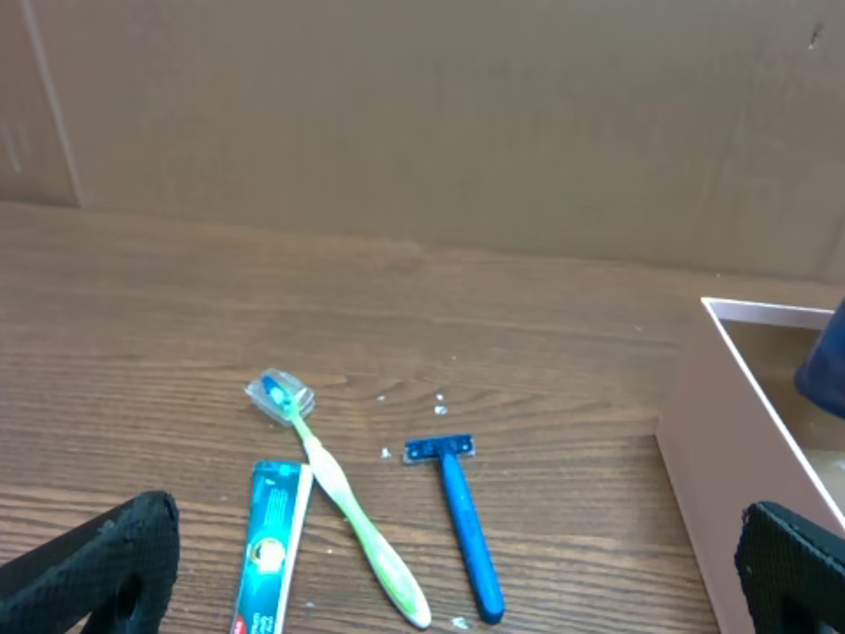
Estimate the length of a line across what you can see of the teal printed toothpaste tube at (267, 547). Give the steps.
Actual size ≈ 2.2 cm
Edges: (247, 545), (296, 552)
Apparent size = √((296 − 247)² + (552 − 545)²) = 49 px
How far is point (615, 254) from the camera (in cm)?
61.9
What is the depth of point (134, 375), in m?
0.382
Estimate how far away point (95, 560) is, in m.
0.074
